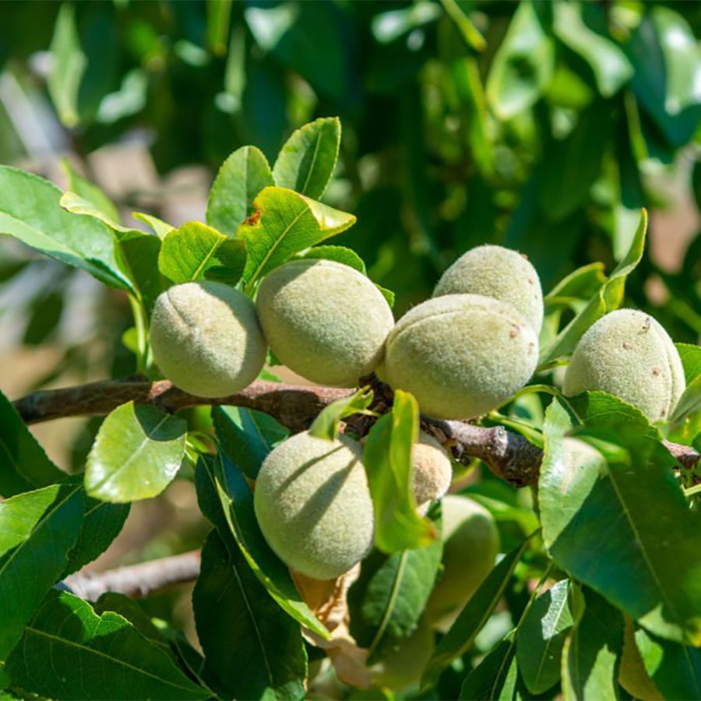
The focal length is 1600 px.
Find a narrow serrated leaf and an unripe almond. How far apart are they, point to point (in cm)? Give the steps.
Narrow serrated leaf: at (135, 454), depth ≈ 34.8 cm
Unripe almond: at (461, 355), depth ≈ 34.2 cm
Gap in the image plane ≈ 7.4 cm
Depth gap = 34.8 - 34.2 = 0.6 cm
Total distance = sqrt(gap in the image plane^2 + depth gap^2) = sqrt(7.4^2 + 0.6^2) = 7.4 cm
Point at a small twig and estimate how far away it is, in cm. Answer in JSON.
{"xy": [136, 578], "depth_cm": 50.1}
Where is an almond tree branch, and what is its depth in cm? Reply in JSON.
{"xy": [299, 417], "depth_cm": 38.0}
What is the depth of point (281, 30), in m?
0.62
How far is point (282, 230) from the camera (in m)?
0.37
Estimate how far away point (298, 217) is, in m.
0.36
